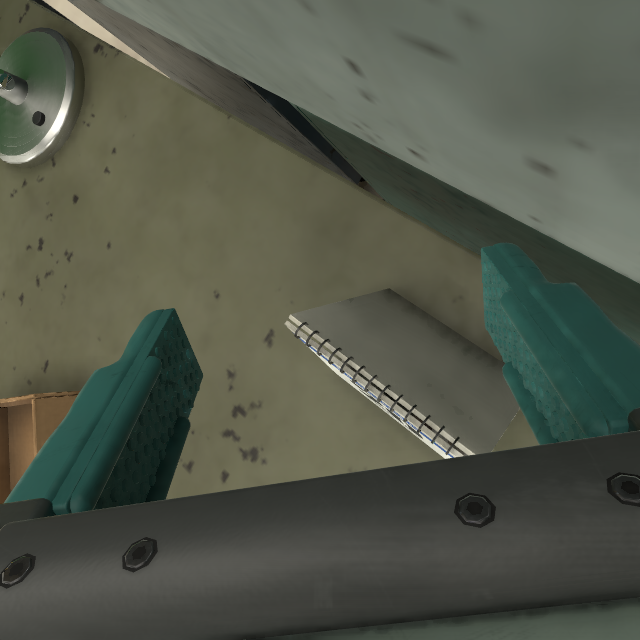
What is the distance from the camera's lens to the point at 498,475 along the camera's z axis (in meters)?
0.061

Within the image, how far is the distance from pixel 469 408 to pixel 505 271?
0.160 metres

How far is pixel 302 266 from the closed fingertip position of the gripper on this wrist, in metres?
0.276

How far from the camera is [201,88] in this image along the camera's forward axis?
1132 millimetres

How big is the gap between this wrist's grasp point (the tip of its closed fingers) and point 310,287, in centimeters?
26.8

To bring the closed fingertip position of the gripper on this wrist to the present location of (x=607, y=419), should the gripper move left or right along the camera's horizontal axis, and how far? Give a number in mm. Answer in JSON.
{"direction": "right", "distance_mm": 43}

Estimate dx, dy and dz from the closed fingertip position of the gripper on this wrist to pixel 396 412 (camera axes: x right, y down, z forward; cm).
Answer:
(3.8, 5.2, 10.9)

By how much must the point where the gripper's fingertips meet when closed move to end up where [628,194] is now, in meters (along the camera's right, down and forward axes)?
(0.100, -0.041, 0.008)

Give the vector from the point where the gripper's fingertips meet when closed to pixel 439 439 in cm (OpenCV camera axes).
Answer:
(5.6, 6.1, 8.6)

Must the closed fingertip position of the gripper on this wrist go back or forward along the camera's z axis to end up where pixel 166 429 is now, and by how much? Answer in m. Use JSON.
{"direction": "back", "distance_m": 0.022}

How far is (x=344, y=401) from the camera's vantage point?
1.310 feet

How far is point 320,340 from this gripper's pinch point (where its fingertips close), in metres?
0.117

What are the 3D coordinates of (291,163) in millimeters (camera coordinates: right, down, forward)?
(-26, -143, 437)

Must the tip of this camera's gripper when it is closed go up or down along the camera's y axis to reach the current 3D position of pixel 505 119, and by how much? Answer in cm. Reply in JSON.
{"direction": "up", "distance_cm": 6.7}

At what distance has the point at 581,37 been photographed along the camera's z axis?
0.102 m

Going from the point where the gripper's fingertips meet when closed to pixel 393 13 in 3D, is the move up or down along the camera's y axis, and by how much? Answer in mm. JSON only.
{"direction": "up", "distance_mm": 89}

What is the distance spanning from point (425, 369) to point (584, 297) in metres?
0.185

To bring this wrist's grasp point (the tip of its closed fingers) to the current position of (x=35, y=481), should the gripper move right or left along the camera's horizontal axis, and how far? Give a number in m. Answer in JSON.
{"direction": "left", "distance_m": 0.059}

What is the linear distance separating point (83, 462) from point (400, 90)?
0.178 metres

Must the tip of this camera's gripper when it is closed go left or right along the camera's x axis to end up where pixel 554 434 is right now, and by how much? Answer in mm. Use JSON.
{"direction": "right", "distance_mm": 47}
